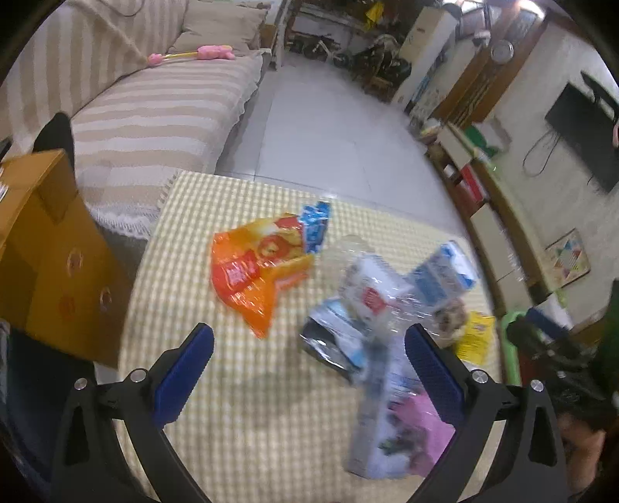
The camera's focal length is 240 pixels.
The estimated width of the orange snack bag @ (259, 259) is 3.5 inches.
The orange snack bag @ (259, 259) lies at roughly 7.9 inches from the camera.
